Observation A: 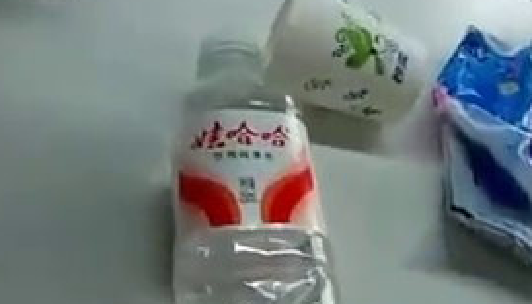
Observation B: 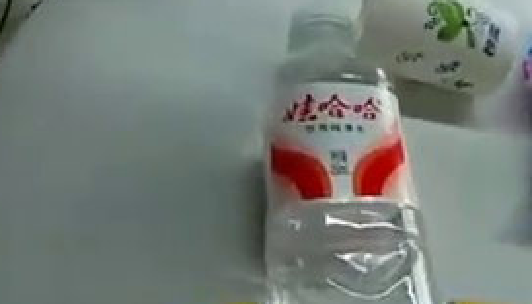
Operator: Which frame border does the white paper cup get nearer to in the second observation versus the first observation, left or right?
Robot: Right
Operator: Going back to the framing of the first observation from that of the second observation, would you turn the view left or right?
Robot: Right
